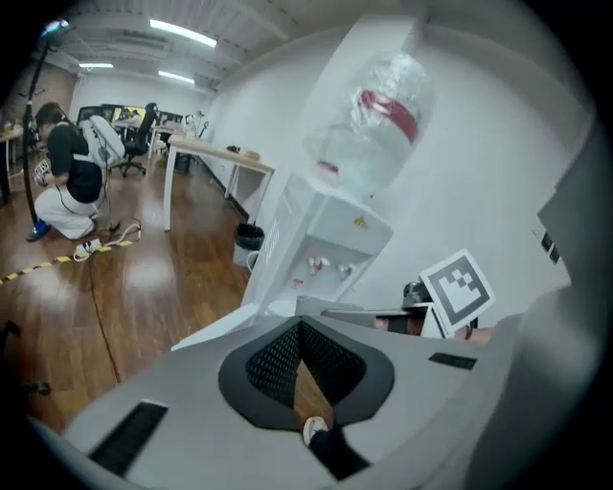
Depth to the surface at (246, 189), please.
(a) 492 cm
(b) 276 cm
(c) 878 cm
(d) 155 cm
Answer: d
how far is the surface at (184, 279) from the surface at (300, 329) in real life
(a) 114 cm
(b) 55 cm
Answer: a
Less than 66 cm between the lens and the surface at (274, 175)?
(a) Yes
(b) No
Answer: b
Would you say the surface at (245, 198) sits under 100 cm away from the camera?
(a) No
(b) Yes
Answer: a
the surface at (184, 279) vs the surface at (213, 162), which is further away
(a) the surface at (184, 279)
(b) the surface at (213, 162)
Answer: b
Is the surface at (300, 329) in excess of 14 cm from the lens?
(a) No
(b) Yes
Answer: a
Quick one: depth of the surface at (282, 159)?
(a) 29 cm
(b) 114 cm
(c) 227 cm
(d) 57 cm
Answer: b
